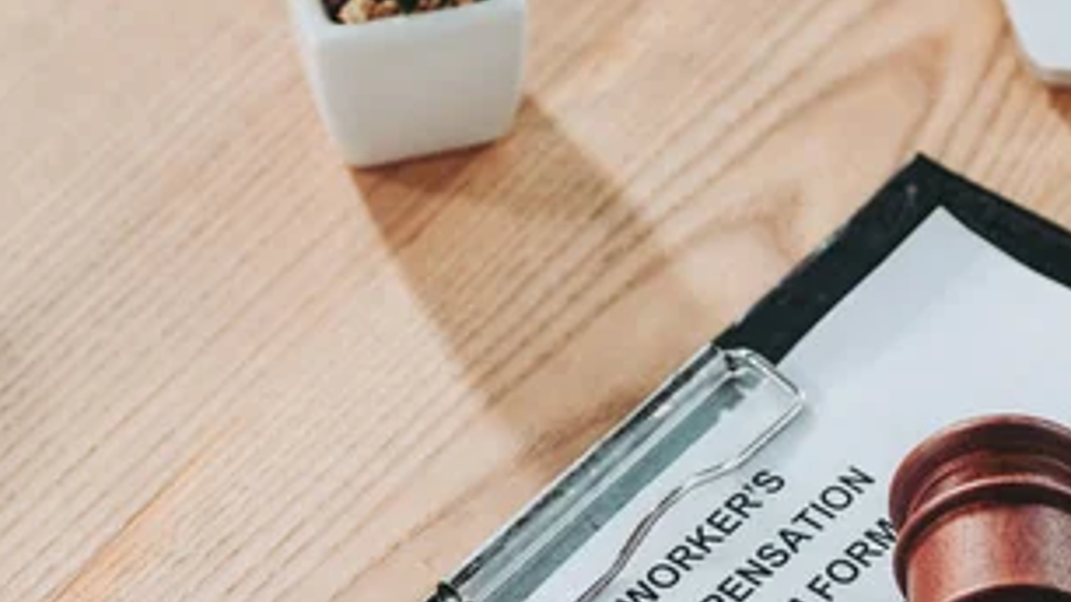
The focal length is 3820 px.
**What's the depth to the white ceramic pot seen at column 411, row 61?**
about 95.0cm

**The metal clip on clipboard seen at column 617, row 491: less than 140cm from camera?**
yes

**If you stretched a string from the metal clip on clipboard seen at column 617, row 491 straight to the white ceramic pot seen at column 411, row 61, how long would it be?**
about 12.3cm

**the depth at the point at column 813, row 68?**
about 100.8cm

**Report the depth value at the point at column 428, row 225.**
about 98.0cm

